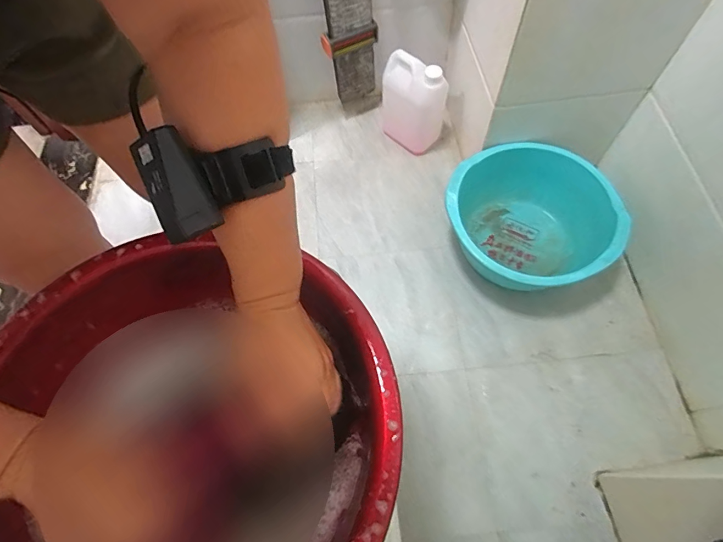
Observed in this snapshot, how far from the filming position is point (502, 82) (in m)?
0.79

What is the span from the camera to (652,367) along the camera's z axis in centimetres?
85.8

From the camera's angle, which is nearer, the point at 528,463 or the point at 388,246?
the point at 528,463

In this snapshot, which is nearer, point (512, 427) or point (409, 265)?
point (512, 427)

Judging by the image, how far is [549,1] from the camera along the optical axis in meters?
0.62

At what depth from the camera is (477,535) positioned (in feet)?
2.48

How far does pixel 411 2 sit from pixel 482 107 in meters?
0.30

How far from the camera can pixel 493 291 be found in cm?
94.6

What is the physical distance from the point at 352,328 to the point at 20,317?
0.30m

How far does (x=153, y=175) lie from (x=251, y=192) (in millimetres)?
60

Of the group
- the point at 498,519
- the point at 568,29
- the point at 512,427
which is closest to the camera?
the point at 568,29

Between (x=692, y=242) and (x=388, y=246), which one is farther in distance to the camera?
(x=388, y=246)

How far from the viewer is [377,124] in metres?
1.16

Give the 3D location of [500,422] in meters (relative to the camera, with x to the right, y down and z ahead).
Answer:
(0.283, 0.307, 0.854)

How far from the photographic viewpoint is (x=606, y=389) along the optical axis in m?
0.85

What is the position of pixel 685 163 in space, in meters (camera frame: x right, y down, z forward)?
(0.593, -0.198, 0.771)

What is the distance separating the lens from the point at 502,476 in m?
0.81

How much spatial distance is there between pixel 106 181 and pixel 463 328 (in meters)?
1.01

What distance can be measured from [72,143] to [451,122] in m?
1.05

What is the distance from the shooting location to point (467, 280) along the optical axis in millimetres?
969

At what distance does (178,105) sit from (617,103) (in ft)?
3.03

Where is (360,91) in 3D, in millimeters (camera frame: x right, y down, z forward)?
(-2, -474, 1112)

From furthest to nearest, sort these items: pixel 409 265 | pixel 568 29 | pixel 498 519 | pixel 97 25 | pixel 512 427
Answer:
1. pixel 409 265
2. pixel 512 427
3. pixel 498 519
4. pixel 568 29
5. pixel 97 25
